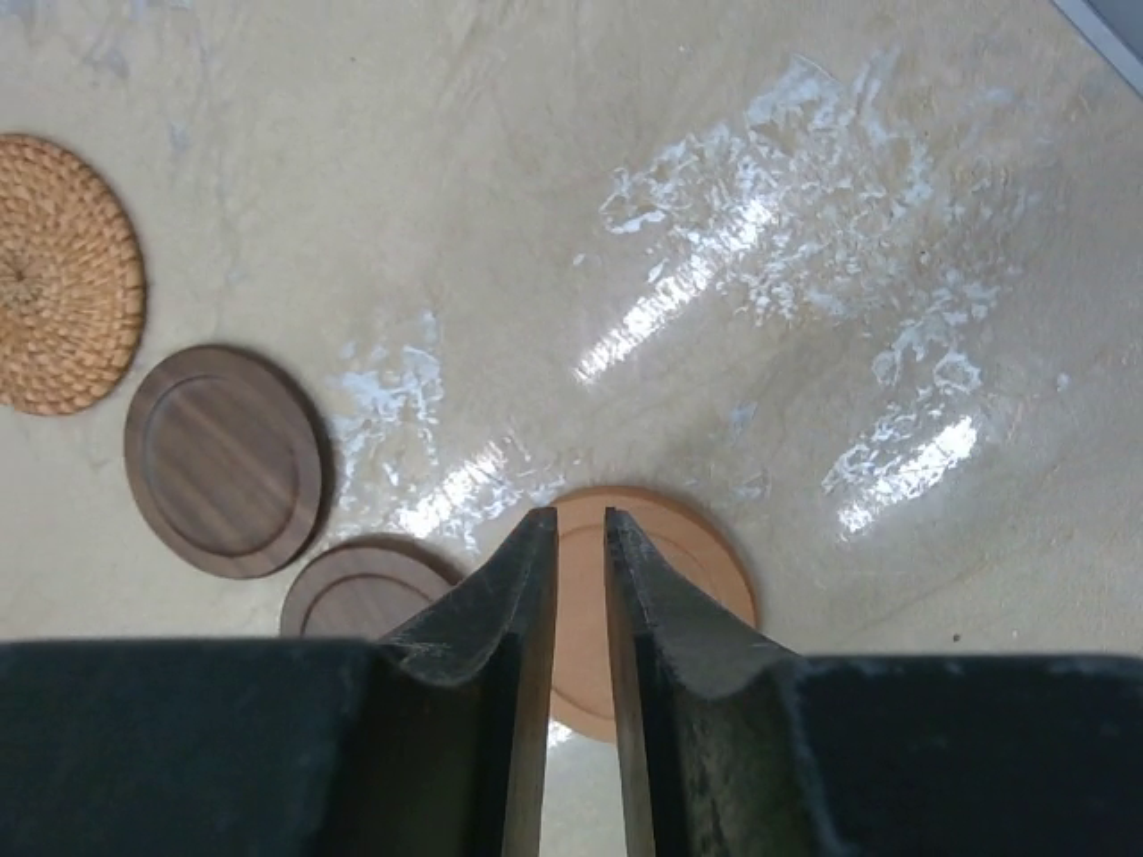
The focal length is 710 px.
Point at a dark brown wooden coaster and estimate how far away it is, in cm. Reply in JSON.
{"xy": [220, 445], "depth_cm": 26.2}
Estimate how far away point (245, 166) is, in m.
0.246
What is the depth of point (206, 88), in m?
0.245
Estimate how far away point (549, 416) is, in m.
0.234
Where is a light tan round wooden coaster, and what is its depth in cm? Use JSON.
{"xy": [688, 543], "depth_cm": 22.5}
